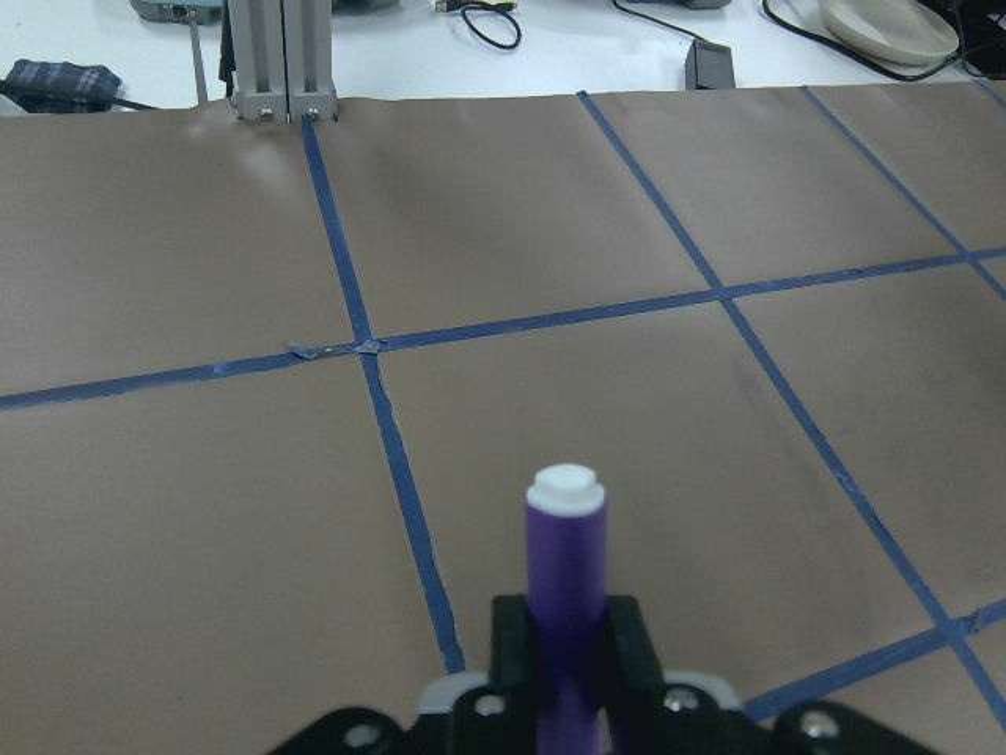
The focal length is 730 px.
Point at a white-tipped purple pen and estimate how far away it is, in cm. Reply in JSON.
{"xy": [568, 510], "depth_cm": 13.0}
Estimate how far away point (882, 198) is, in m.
0.602
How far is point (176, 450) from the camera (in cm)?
35.5
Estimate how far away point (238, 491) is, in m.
0.347
